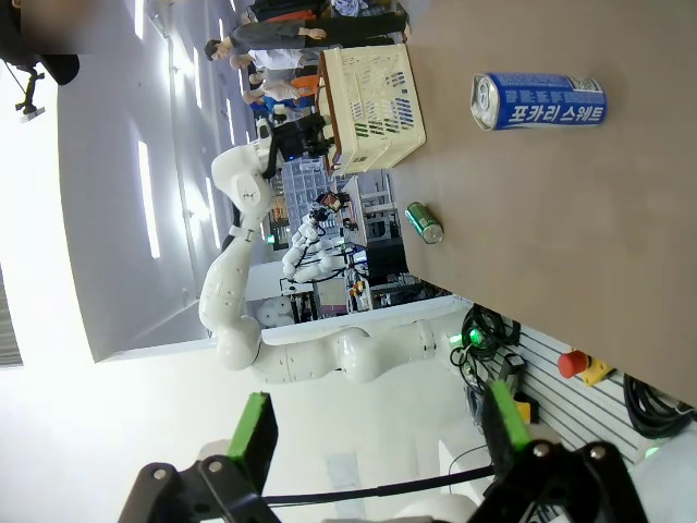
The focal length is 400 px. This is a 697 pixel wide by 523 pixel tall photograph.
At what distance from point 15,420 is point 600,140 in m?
2.284

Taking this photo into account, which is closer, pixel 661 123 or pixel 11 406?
pixel 661 123

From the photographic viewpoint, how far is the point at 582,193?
0.412 metres

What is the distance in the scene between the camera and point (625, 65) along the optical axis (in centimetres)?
26.8

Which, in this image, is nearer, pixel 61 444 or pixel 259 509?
pixel 259 509

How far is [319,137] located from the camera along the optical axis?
0.901m

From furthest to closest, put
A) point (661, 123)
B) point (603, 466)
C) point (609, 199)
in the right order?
point (609, 199) > point (661, 123) > point (603, 466)

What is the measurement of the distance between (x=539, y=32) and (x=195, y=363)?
1.352 metres

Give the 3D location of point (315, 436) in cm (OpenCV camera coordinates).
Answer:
(-7.9, 53.9, 124.3)

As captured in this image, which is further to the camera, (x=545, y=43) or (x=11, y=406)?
(x=11, y=406)

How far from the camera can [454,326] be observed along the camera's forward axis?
3.426 feet

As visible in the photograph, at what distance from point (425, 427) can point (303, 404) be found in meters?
0.418

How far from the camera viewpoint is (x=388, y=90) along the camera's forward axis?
808 mm

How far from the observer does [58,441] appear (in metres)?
1.352

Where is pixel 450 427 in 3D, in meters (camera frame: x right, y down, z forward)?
(0.380, 0.525, 1.252)

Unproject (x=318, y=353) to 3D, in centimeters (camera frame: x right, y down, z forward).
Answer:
(-5.7, 21.9, 107.3)

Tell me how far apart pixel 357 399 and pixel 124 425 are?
93.2 cm

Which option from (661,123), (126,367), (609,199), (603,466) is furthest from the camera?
(126,367)

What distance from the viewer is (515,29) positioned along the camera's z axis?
1.433 feet

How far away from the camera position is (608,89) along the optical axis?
1.002ft

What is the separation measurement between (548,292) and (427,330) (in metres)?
0.518

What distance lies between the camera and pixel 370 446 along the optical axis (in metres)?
1.246

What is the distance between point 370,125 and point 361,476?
1.103m
